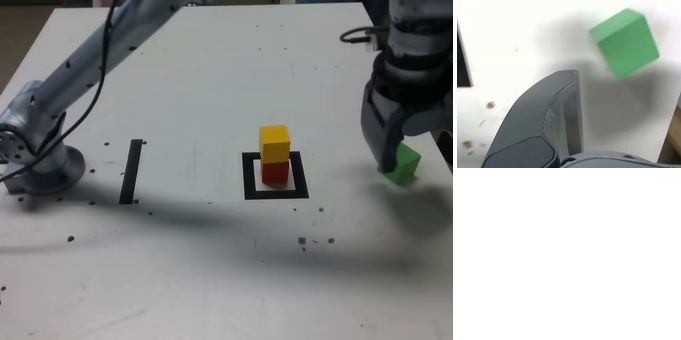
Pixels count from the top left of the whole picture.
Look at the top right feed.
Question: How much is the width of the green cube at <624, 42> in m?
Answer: 0.040

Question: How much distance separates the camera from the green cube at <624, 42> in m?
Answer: 0.155

